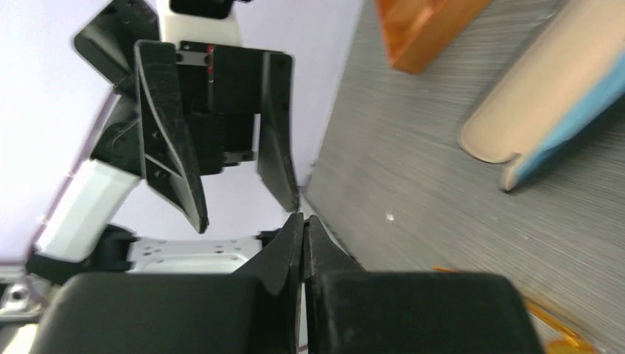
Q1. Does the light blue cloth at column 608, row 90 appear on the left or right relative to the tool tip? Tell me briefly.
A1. Confirmed: right.

